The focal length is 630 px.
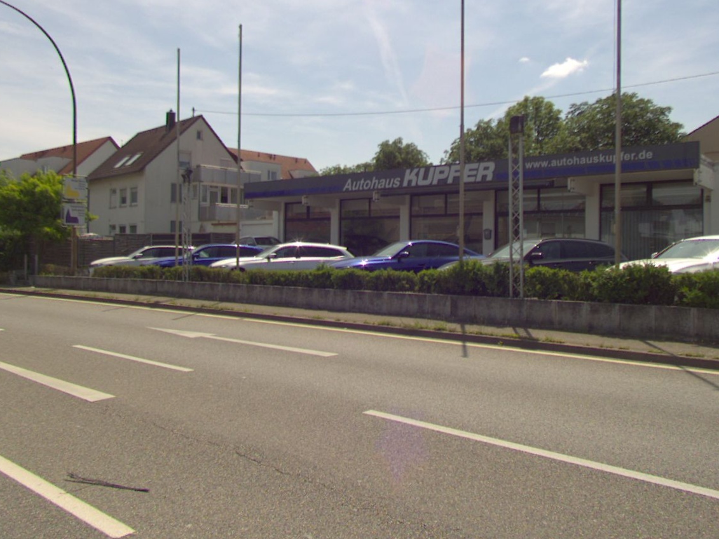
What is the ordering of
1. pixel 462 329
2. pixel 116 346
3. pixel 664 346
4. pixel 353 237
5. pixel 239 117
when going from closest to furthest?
pixel 664 346, pixel 116 346, pixel 462 329, pixel 239 117, pixel 353 237

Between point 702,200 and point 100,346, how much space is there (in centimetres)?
1824

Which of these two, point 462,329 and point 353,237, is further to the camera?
point 353,237

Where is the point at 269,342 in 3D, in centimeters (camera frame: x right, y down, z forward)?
(-140, 110, 986)

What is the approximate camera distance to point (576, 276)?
33.7 feet

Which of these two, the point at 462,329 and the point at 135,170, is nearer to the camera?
the point at 462,329

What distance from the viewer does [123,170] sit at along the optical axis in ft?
161

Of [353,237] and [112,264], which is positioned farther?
[353,237]

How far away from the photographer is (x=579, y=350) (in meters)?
8.51

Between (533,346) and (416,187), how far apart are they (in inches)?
612

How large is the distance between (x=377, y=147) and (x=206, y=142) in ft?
51.6

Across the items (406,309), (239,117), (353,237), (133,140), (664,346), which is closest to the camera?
(664,346)

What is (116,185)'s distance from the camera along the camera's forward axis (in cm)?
5012

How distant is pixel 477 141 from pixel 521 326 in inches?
1630

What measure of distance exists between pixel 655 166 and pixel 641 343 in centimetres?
1168

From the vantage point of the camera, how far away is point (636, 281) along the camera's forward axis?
9.54 m

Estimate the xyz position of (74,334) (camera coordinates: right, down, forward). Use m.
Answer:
(-5.03, 1.11, 11.16)

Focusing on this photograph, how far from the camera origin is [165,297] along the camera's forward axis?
17.8 metres

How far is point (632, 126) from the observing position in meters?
45.4

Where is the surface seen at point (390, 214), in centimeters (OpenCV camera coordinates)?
(145, -260, 3072)

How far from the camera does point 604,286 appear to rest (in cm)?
967

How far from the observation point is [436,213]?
30.0 metres

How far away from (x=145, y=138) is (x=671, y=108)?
41.5 m
